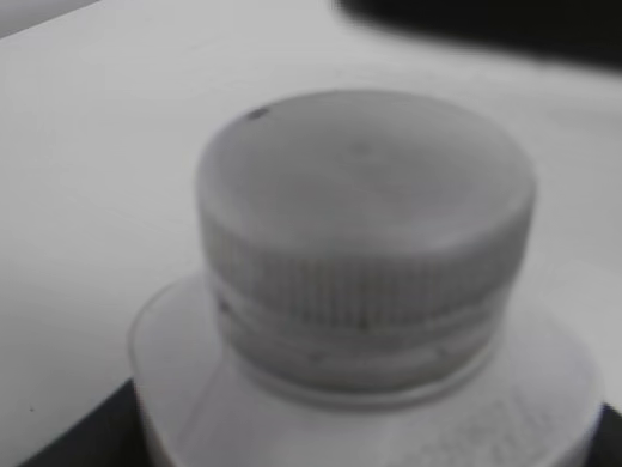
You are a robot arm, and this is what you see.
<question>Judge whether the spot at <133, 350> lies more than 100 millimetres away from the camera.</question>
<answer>yes</answer>
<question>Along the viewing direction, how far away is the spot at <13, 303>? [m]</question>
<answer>0.211 metres</answer>
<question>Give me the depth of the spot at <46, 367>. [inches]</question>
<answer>7.4 inches</answer>
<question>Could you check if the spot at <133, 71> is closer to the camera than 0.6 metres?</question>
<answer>yes</answer>
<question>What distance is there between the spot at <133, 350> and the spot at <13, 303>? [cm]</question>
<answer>5.2 centimetres</answer>
